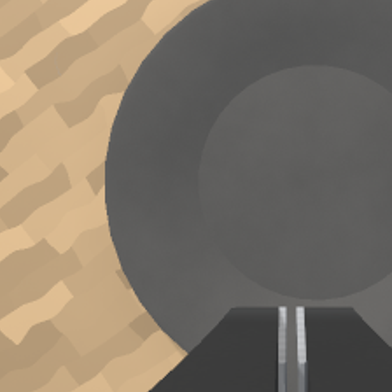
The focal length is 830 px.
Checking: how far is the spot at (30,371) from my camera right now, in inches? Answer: about 19 in
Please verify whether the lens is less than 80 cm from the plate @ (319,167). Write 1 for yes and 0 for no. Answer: 1
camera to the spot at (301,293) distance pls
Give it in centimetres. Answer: about 44 cm
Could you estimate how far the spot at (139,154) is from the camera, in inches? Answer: about 17 in
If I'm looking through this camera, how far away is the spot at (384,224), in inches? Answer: about 17 in
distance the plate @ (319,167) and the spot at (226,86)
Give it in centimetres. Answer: about 6 cm
